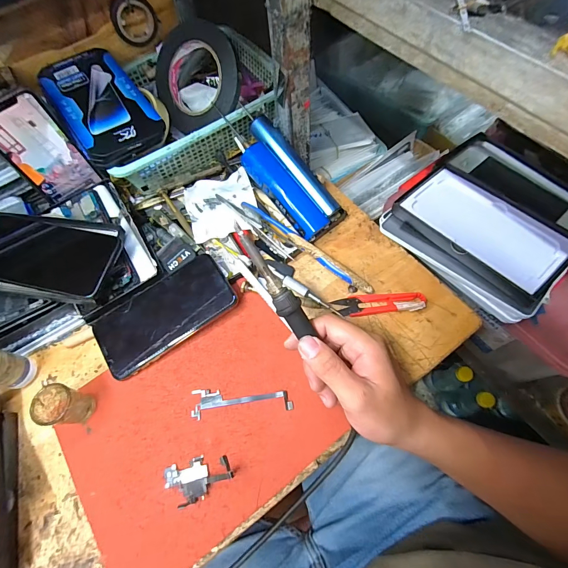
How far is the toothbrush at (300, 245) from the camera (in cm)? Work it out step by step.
Edges: (252, 205), (366, 292)
Real span across the line of sight ≈ 17.0 cm
Span in the image = √((366 - 252)² + (292 - 205)²) = 143 px
Focal length ≈ 330 px
Distance from the camera = focal length × real span / span in the image = 330 × 17.0 / 143 = 39.2 cm
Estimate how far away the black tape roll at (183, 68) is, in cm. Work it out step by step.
Edges: (192, 18), (192, 132)
Real span across the line of sight ≈ 14.9 cm
Span in the image = 132 - 18 = 114 px
Distance from the camera = focal length × real span / span in the image = 330 × 14.9 / 114 = 43.1 cm
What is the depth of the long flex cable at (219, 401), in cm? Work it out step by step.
Edges: (195, 404), (293, 404)
Real span across the line of sight ≈ 10.0 cm
Span in the image = 293 - 195 = 98 px
Distance from the camera = focal length × real span / span in the image = 330 × 10.0 / 98 = 33.7 cm
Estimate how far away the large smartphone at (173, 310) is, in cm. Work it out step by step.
Edges: (103, 355), (223, 274)
Real span across the line of sight ≈ 15.9 cm
Span in the image = √((223 - 103)² + (355 - 274)²) = 145 px
Distance from the camera = focal length × real span / span in the image = 330 × 15.9 / 145 = 36.2 cm
